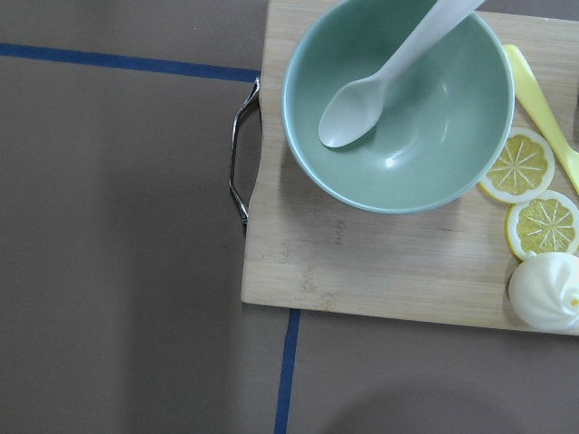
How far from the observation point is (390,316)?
0.325 meters

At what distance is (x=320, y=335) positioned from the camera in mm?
334

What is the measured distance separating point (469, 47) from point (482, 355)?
23.2 cm

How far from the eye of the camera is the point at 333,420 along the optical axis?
33.7cm

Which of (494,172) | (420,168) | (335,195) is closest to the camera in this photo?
(335,195)

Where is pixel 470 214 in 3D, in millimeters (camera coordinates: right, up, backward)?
(139, 1, -322)

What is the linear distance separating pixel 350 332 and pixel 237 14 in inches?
10.45

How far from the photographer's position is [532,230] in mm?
319

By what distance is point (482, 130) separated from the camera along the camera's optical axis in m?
0.262

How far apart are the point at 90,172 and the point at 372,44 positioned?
234 millimetres

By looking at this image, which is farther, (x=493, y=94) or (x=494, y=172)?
(x=494, y=172)

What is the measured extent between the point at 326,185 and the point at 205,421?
0.733 feet

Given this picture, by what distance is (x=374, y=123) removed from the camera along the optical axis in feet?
0.938

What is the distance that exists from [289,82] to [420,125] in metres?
0.103

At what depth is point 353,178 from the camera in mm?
284

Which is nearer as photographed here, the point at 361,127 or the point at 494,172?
the point at 361,127

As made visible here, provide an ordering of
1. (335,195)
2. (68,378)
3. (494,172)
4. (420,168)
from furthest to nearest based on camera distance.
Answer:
(68,378) → (494,172) → (420,168) → (335,195)

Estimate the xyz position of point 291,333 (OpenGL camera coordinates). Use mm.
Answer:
(1, -94, -334)

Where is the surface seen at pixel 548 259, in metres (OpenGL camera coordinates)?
(0.186, -0.032, -0.300)

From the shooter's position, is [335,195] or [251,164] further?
[251,164]

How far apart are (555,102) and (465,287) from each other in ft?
0.517

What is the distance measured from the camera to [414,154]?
0.294m

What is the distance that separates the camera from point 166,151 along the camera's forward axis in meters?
0.331
